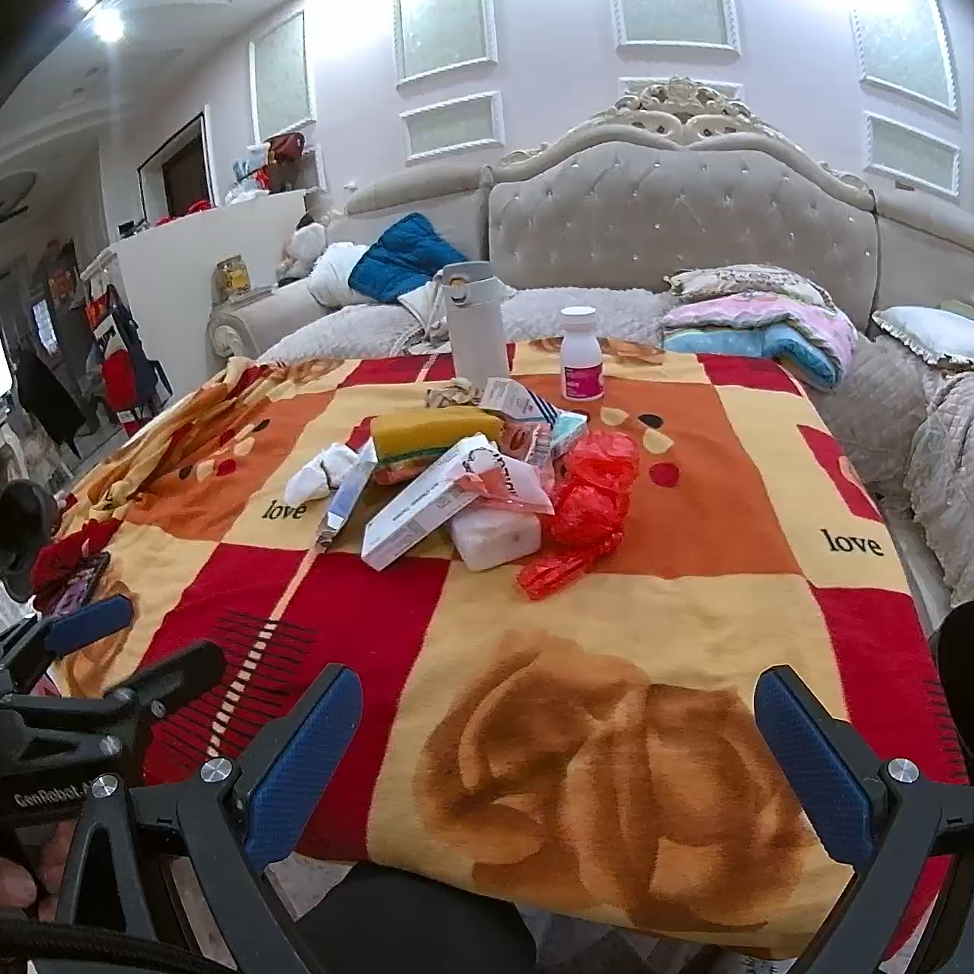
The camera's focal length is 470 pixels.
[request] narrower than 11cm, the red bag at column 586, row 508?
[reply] Yes.
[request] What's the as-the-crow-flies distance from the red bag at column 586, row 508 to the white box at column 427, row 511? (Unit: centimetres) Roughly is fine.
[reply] 11cm.
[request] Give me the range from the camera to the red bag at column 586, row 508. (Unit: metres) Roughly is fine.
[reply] 0.31m.
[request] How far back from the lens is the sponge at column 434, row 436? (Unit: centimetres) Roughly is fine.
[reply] 33cm.
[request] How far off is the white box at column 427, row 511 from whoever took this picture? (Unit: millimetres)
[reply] 314mm.
